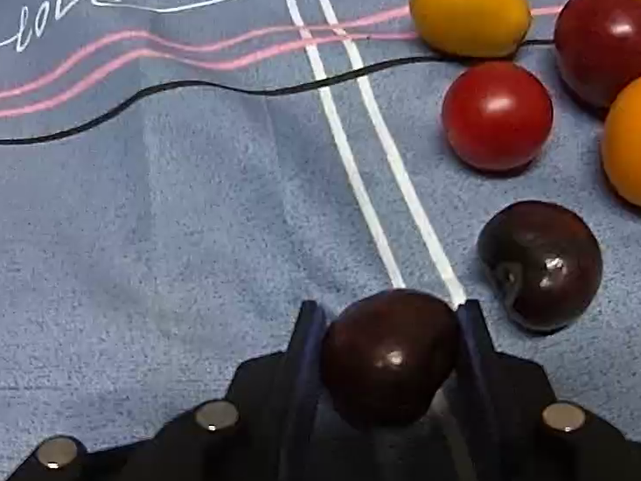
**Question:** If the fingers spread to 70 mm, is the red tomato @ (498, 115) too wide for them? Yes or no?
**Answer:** No

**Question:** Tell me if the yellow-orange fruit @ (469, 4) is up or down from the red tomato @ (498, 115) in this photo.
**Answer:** up

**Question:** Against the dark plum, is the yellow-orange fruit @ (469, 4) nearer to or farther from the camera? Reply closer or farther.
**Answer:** farther

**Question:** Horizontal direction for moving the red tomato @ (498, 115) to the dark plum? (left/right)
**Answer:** left

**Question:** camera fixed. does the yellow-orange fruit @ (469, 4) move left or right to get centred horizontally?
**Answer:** left

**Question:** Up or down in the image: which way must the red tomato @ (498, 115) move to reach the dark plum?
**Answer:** down

